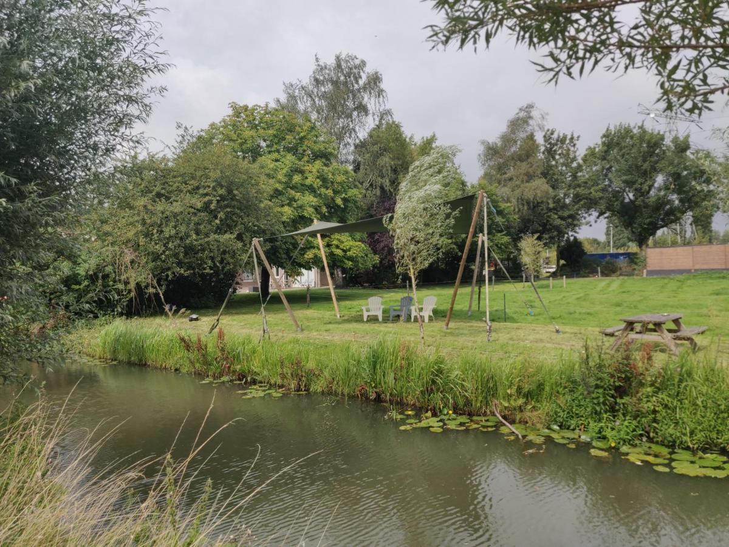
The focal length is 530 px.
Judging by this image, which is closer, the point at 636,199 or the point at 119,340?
the point at 119,340

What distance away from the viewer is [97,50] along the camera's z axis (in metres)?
4.73

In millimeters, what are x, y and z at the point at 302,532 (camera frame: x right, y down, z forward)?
(-511, 2144, 4383)

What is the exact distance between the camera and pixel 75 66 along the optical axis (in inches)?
175

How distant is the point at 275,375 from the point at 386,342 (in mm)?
2386

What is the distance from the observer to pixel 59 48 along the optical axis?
4297mm

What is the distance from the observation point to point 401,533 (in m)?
4.27

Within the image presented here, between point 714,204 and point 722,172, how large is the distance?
15817mm

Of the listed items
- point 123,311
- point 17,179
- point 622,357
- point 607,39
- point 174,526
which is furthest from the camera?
point 123,311

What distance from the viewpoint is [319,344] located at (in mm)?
10305

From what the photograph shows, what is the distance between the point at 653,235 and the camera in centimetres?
4238

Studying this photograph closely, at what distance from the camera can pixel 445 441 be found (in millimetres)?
6387

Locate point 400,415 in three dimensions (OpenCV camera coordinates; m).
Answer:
(0.50, 2.00, 7.44)

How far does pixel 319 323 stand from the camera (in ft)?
49.2

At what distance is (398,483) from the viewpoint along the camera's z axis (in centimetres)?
526

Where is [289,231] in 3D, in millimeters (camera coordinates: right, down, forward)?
(-3242, -1824, 22828)

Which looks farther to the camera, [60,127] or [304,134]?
[304,134]

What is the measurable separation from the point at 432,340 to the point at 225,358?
4084mm

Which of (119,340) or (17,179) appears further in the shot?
(119,340)

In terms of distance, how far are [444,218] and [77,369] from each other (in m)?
8.85

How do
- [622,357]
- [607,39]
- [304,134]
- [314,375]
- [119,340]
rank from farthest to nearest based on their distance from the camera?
[304,134] → [119,340] → [314,375] → [622,357] → [607,39]

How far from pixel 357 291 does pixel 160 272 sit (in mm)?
14215

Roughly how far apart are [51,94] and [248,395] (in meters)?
5.78
